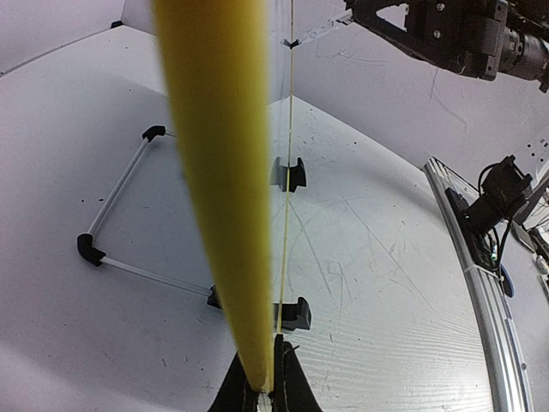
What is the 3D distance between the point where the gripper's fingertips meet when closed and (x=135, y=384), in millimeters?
105

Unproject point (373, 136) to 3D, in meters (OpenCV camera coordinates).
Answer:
(0.223, -0.135, 0.576)

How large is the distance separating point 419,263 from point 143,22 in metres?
0.665

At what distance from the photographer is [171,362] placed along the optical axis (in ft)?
0.510

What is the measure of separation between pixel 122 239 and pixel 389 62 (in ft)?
1.704

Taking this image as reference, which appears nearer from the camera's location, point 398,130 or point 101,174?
point 101,174

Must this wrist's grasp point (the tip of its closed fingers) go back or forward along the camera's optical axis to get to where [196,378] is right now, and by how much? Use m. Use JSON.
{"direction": "forward", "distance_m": 0.061}

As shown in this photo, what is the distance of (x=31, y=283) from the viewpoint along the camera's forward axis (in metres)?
0.142

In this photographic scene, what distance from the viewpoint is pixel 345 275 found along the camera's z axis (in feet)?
0.882

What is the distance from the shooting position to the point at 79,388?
0.389 ft

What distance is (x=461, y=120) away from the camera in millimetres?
516

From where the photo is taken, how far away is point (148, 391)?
137 millimetres

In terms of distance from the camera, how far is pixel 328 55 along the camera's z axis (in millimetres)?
482

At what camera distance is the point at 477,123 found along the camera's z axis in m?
0.511

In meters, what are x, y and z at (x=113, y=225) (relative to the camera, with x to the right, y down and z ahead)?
(-0.117, 0.019, 0.201)

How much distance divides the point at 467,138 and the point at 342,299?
0.530 metres

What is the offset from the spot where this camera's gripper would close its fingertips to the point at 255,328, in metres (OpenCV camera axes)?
(-0.002, -0.029, -0.046)

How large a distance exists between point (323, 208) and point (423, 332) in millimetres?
179

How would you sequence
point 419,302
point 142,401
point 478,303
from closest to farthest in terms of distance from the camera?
point 142,401, point 419,302, point 478,303

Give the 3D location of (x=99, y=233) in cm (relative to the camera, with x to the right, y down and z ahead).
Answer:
(-12.4, 2.5, 19.1)

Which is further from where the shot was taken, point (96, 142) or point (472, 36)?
point (96, 142)

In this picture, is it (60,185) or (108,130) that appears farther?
(108,130)

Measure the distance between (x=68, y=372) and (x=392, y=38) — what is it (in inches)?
11.82

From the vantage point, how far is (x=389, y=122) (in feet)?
1.804

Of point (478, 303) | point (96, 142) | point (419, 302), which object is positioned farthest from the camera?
point (478, 303)

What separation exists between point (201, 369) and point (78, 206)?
151mm

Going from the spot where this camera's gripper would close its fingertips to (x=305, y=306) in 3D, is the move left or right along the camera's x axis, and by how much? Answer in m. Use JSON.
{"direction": "right", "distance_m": 0.026}
